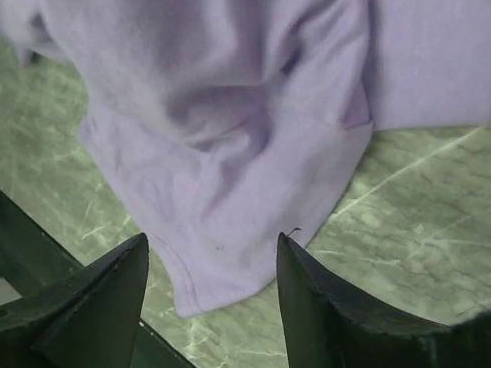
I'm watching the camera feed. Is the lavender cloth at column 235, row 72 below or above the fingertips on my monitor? The lavender cloth at column 235, row 72 appears above the fingertips in the photo.
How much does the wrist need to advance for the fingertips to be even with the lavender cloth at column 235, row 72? I'd say 7.2 centimetres.
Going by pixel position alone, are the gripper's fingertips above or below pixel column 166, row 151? The gripper's fingertips appear below pixel column 166, row 151 in the photo.
